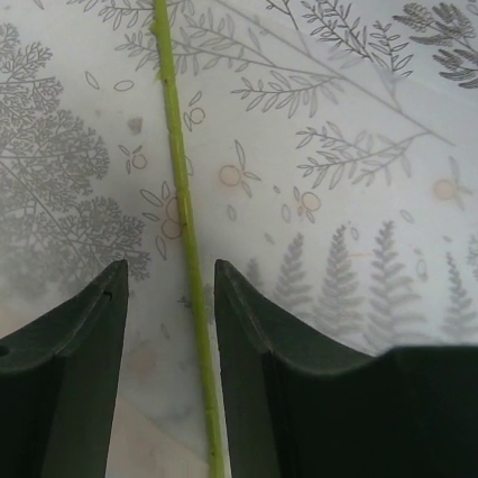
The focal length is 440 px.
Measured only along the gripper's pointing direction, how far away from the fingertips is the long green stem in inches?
3.2

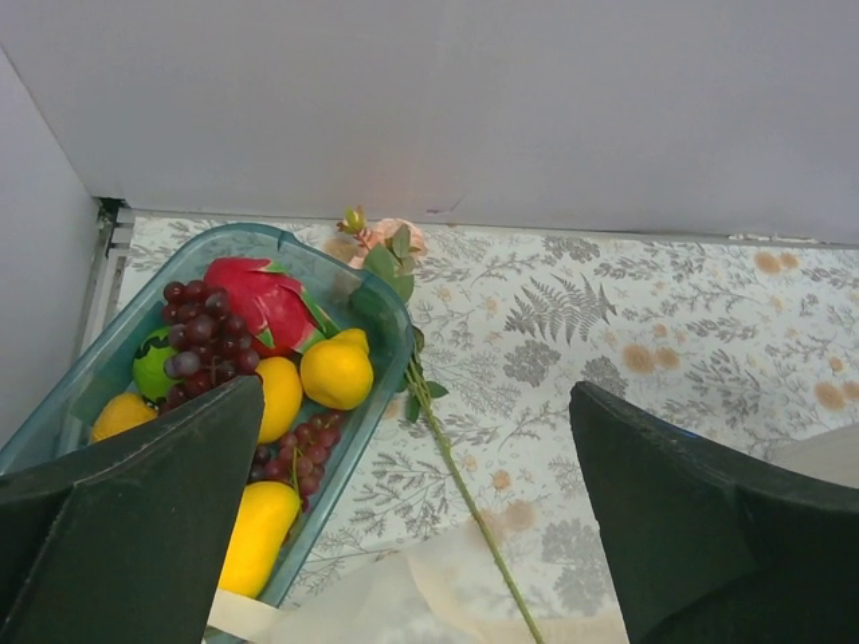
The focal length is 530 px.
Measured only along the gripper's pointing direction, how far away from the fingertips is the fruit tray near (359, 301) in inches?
11.4

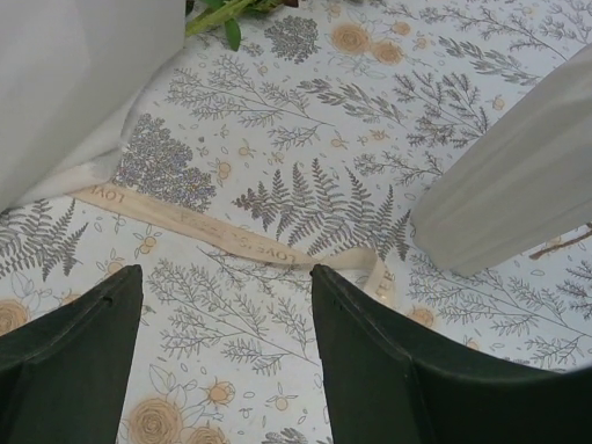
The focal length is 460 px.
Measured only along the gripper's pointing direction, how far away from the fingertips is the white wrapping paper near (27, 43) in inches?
8.3

